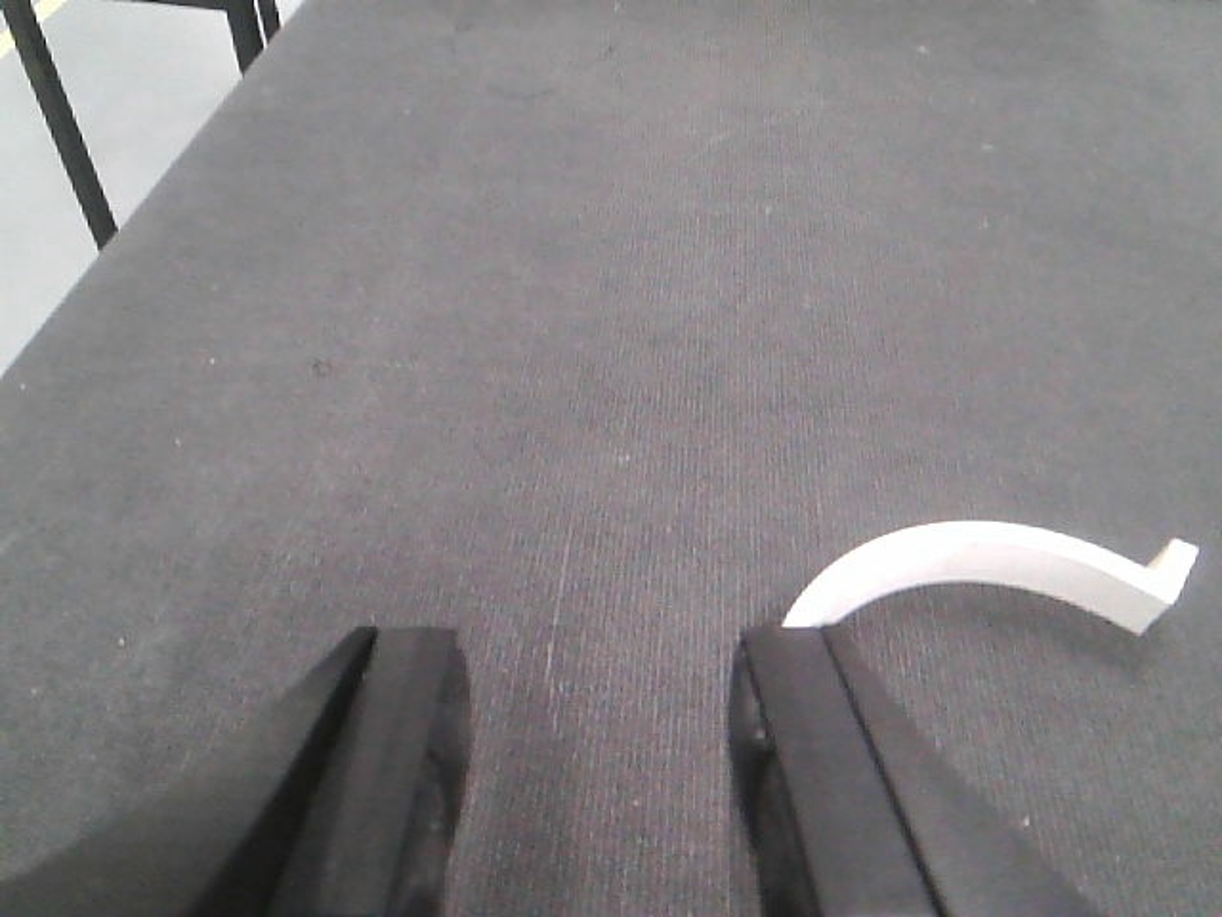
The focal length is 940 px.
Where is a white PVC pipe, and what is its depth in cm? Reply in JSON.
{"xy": [1028, 558], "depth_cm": 30.5}
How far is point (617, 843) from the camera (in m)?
0.256
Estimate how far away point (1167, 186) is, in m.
0.496
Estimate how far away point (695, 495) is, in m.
0.339
